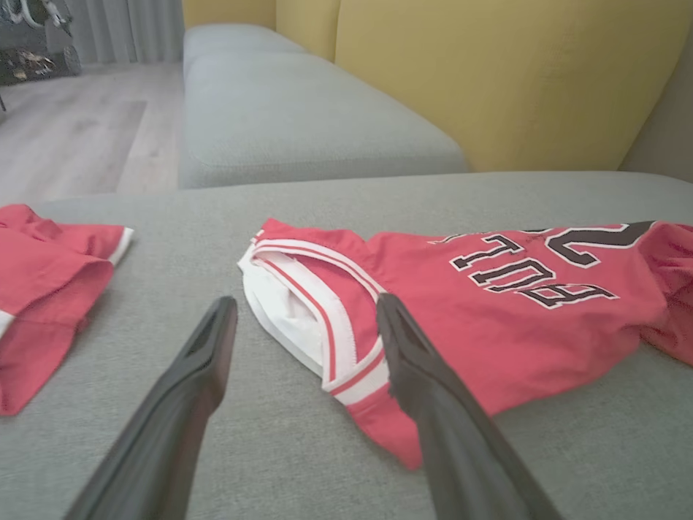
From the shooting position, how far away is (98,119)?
5.660ft

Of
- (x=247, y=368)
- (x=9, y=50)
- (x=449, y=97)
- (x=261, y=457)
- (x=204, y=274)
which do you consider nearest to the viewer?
(x=261, y=457)

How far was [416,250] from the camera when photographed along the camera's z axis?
29.4 cm

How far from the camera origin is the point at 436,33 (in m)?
0.886

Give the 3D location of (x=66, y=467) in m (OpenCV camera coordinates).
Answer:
(-0.149, 0.111, 0.166)

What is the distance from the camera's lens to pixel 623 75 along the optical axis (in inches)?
26.27

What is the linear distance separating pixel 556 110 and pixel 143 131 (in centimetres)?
169.3

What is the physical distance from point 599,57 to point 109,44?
3.663 metres

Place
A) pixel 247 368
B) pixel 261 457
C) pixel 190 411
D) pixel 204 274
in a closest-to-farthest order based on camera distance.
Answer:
pixel 190 411
pixel 261 457
pixel 247 368
pixel 204 274

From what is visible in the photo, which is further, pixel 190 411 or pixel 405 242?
pixel 405 242

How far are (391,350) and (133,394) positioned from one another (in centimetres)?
18.9

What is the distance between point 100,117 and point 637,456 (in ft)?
7.509

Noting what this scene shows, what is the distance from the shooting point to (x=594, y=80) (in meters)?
0.656

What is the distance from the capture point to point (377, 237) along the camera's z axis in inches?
11.96

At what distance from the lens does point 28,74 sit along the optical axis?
225.9cm

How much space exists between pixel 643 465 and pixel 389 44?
1.157 m

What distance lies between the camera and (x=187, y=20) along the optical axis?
7.844 feet

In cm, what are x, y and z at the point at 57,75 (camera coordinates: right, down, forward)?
(-214.0, -138.4, 240.9)

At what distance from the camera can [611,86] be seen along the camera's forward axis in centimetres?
67.4

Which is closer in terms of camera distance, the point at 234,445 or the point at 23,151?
the point at 234,445

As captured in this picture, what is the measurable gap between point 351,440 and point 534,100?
0.698 metres

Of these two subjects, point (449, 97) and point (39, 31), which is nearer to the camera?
point (449, 97)

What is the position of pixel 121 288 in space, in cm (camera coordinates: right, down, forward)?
(-18.2, 2.3, 26.9)
